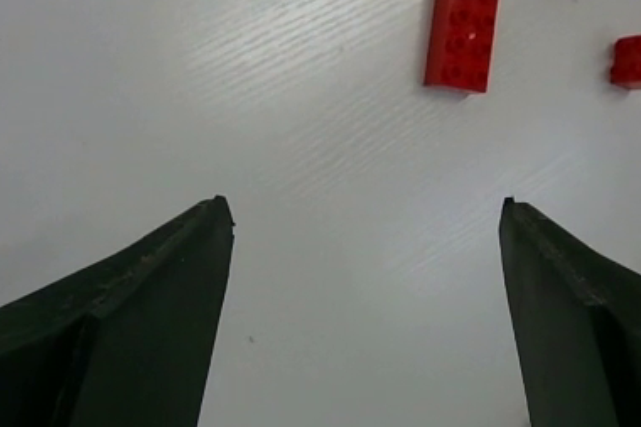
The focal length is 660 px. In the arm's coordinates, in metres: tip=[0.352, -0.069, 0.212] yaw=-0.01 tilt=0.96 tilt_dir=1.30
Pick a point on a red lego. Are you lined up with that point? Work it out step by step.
Red lego: at (466, 2)
Going straight down, the gripper lands at: (239, 185)
Error right in the picture ≈ 0.122 m
Error up in the picture ≈ 0.101 m
Picture right, in the arm's axes = (cos(yaw), sin(yaw)) = (cos(-0.01), sin(-0.01)) = (1.000, -0.010)
Picture up, in the arm's axes = (-sin(yaw), cos(yaw)) = (0.010, 1.000)
Move = error right × picture right + error up × picture up = 0.122 × (1.000, -0.010) + 0.101 × (0.010, 1.000) = (0.123, 0.100) m
Target = tip + move = (0.352, -0.069) + (0.123, 0.100) = (0.475, 0.031) m
Distance to move = √(0.123² + 0.100²) = 0.159 m
Lined up (within 0.02 m)? 0.159 ≥ 0.02, so no
